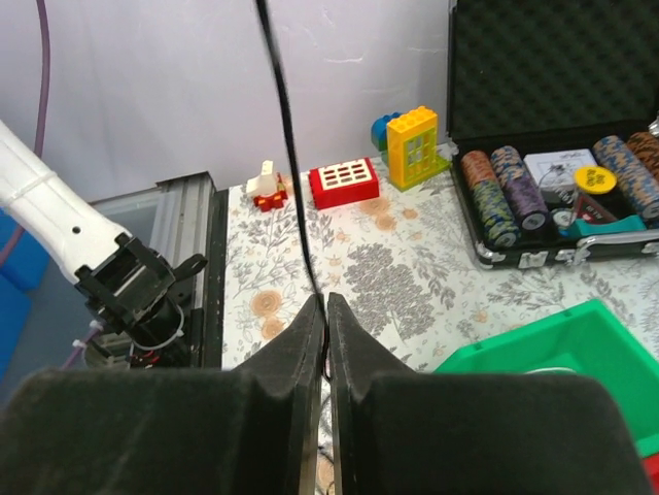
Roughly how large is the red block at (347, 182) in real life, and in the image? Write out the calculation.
Real size ≈ 9.9 cm
Edge pixels: (311, 190), (376, 176)
Size in pixels = √((376 - 311)² + (190 - 176)²) = 66 px
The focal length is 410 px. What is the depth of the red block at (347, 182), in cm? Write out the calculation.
Distance = focal length × real size / size in pixels = 410 × 9.9 / 66 = 61.5 cm
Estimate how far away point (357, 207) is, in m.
0.608
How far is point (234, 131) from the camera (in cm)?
67.0
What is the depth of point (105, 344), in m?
0.501
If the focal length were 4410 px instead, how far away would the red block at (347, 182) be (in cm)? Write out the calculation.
Distance = focal length × real size / size in pixels = 4410 × 9.9 / 66 = 661.5 cm
